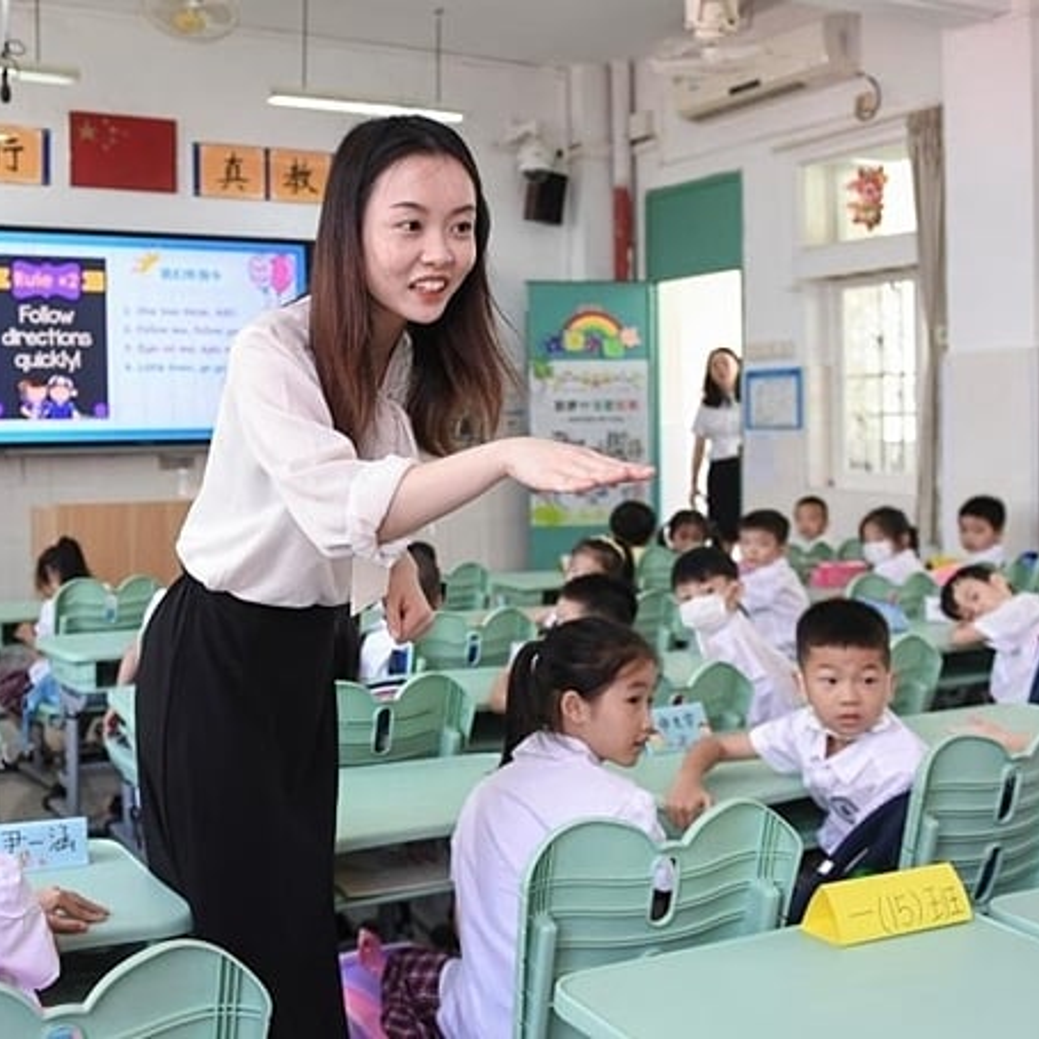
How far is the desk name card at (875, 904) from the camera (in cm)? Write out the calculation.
Edge pixels: (798, 926), (967, 891)
Physical size ≈ 19.9 cm
Size in the image = √((967 - 798)² + (926 - 891)²) = 173 px
Focal length ≈ 1450 px
Distance = focal length · physical size / size in the image = 1450 · 19.9 / 173 = 166.8 cm
